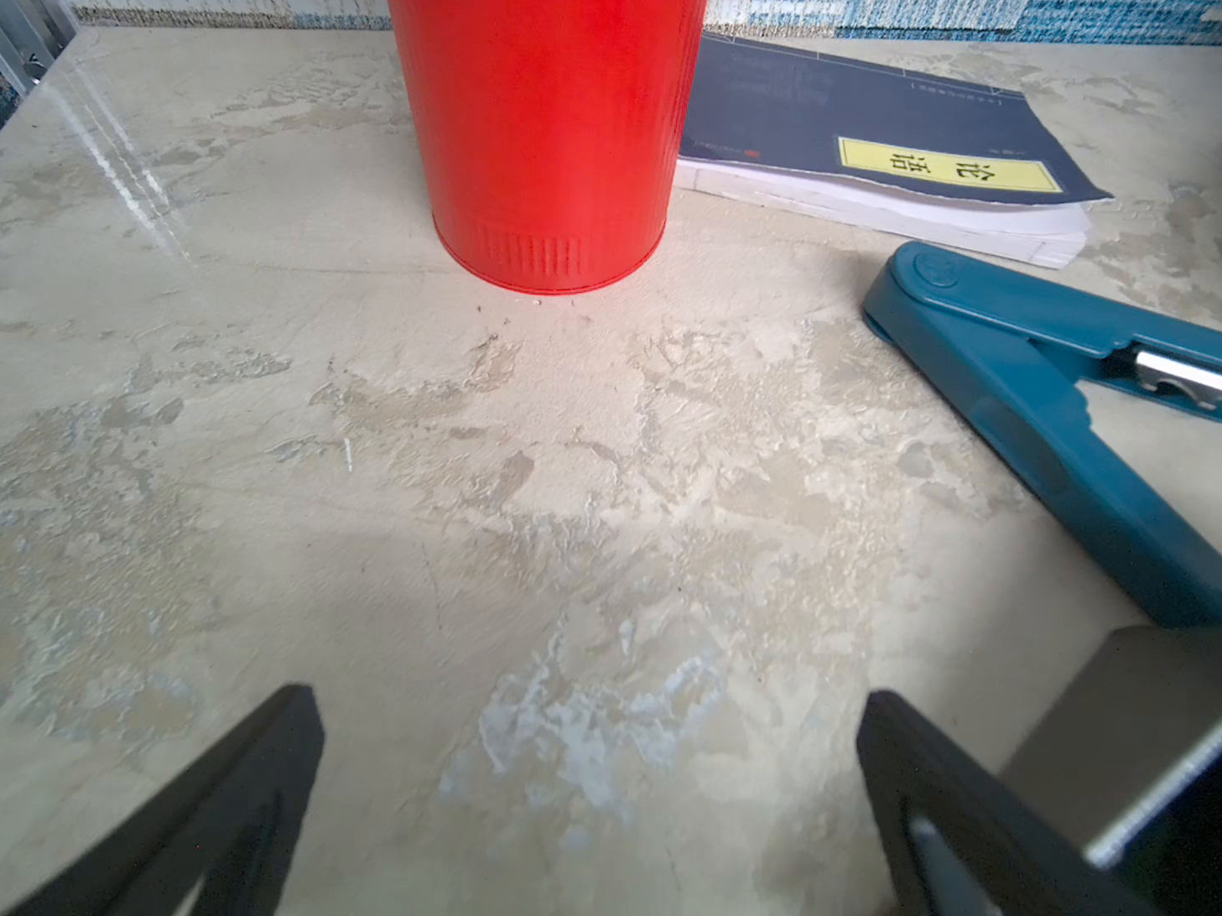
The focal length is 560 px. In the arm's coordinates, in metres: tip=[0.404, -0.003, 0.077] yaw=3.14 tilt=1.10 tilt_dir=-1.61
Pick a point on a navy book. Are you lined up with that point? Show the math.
Navy book: at (864, 138)
Where the gripper would land if lowered straight down: (586, 755)
Gap right in the picture ≈ 0.127 m
Gap up in the picture ≈ 0.228 m
Picture right, in the arm's axes = (cos(yaw), sin(yaw)) = (cos(3.14), sin(3.14)) = (-1.000, 0.002)
Picture up, in the arm's axes = (-sin(yaw), cos(yaw)) = (-0.002, -1.000)
Move = gap right × picture right + gap up × picture up = 0.127 × (-1.000, 0.002) + 0.228 × (-0.002, -1.000) = (-0.127, -0.228) m
Goal = tip + move = (0.404, -0.003) + (-0.127, -0.228) = (0.277, -0.231) m
Distance to move = √((-0.127)² + (-0.228)²) = 0.261 m
Lined up (within 0.02 m)? 0.261 ≥ 0.02, so no
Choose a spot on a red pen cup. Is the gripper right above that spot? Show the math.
Red pen cup: at (551, 82)
Where the gripper would land if lowered straight down: (586, 755)
Gap right in the picture ≈ -0.014 m
Gap up in the picture ≈ 0.147 m
Picture right, in the arm's axes = (cos(yaw), sin(yaw)) = (cos(3.14), sin(3.14)) = (-1.000, 0.002)
Picture up, in the arm's axes = (-sin(yaw), cos(yaw)) = (-0.002, -1.000)
Move = gap right × picture right + gap up × picture up = -0.014 × (-1.000, 0.002) + 0.147 × (-0.002, -1.000) = (0.014, -0.147) m
Goal = tip + move = (0.404, -0.003) + (0.014, -0.147) = (0.418, -0.150) m
Distance to move = √(0.014² + (-0.147)²) = 0.148 m
Lined up (within 0.02 m)? 0.148 ≥ 0.02, so no
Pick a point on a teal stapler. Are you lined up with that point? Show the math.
Teal stapler: at (1057, 399)
Where the gripper would land if lowered straight down: (586, 755)
Gap right in the picture ≈ 0.155 m
Gap up in the picture ≈ 0.093 m
Picture right, in the arm's axes = (cos(yaw), sin(yaw)) = (cos(3.14), sin(3.14)) = (-1.000, 0.002)
Picture up, in the arm's axes = (-sin(yaw), cos(yaw)) = (-0.002, -1.000)
Move = gap right × picture right + gap up × picture up = 0.155 × (-1.000, 0.002) + 0.093 × (-0.002, -1.000) = (-0.155, -0.093) m
Goal = tip + move = (0.404, -0.003) + (-0.155, -0.093) = (0.249, -0.096) m
Distance to move = √((-0.155)² + (-0.093)²) = 0.181 m
Lined up (within 0.02 m)? 0.181 ≥ 0.02, so no
